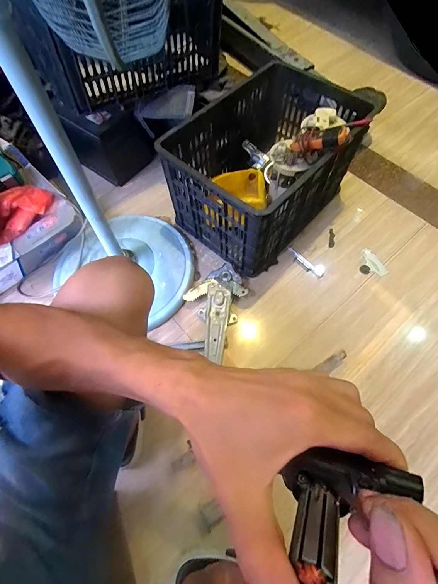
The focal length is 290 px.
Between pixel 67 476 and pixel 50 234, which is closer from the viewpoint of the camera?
pixel 67 476

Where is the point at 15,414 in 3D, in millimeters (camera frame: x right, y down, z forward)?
(-218, 131, 314)

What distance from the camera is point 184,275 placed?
81.2 cm

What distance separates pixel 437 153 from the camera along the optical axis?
1.035 meters

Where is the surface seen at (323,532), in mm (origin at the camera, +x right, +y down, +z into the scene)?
(50, 115, 140)

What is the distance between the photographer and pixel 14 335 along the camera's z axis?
0.792 feet

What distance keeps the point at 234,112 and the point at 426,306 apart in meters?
0.741

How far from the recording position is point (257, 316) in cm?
79.1

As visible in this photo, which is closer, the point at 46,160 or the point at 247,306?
the point at 247,306

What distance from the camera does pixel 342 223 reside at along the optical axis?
2.970ft

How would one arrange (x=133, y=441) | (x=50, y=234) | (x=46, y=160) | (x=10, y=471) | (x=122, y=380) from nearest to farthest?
1. (x=122, y=380)
2. (x=10, y=471)
3. (x=133, y=441)
4. (x=50, y=234)
5. (x=46, y=160)

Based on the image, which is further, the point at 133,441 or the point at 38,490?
the point at 133,441

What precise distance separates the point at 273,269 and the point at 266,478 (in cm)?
72.2

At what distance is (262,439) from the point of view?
0.168m

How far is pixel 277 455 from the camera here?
0.533 feet

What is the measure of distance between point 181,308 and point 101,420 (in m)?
0.466

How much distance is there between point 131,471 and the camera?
24.31 inches

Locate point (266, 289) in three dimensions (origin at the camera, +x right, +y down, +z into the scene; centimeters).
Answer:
(13.3, -0.8, 82.5)

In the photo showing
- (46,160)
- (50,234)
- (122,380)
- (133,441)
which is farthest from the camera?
(46,160)

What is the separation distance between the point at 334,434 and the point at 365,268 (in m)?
0.770

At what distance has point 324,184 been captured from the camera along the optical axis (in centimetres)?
79.7

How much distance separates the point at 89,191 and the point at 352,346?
0.696 metres

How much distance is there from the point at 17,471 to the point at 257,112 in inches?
38.56
